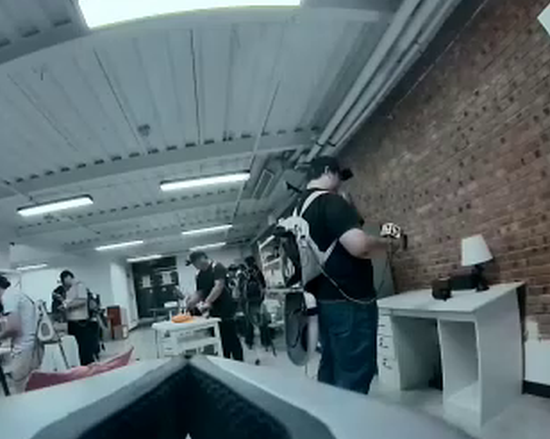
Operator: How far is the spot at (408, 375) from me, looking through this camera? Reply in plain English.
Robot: The distance between the lens and the spot at (408, 375) is 215 centimeters.
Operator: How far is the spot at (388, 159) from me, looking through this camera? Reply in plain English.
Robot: The distance between the lens and the spot at (388, 159) is 284 centimeters.
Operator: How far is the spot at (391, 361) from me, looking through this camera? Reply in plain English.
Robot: The distance between the lens and the spot at (391, 361) is 221 centimeters.
